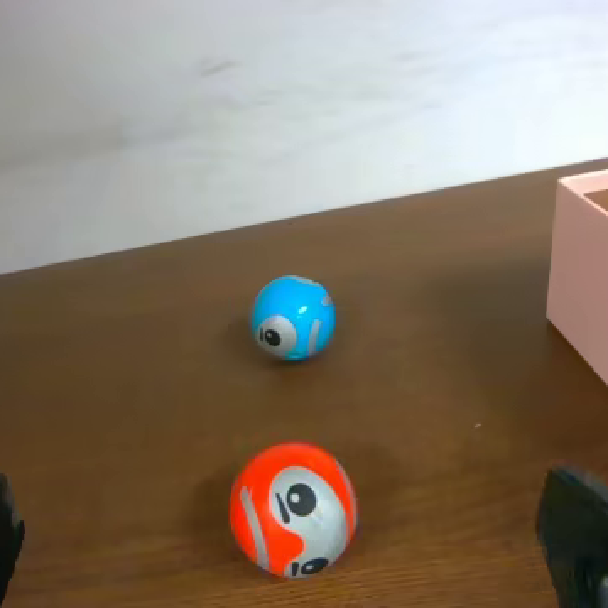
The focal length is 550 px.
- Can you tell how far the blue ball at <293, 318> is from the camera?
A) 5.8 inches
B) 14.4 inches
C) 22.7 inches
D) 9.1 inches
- B)
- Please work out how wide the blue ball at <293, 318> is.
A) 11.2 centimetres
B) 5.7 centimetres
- B)
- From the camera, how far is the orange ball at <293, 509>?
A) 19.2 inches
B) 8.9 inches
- B)
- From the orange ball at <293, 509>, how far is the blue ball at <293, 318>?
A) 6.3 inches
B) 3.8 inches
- A)
